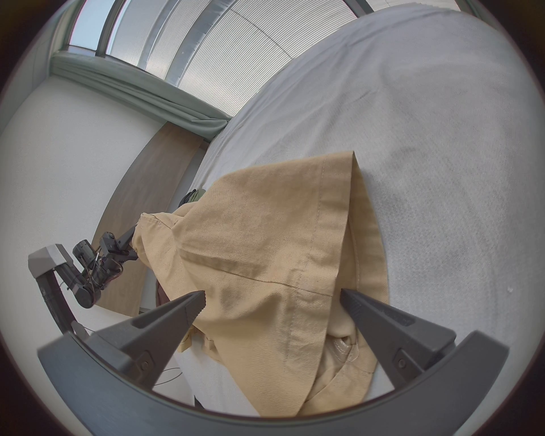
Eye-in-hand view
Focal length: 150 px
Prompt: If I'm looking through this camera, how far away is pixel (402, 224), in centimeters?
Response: Maybe 7.1 cm.

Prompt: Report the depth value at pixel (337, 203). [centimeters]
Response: Somewhere near 8.6 cm.

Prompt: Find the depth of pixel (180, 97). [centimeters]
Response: I'd say 82.5 cm.

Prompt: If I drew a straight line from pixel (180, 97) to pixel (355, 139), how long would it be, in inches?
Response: I'd say 53.7 in.

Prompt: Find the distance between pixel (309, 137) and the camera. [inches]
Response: Somewhere near 6.6 in.

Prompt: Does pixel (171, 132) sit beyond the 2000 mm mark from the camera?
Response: No.

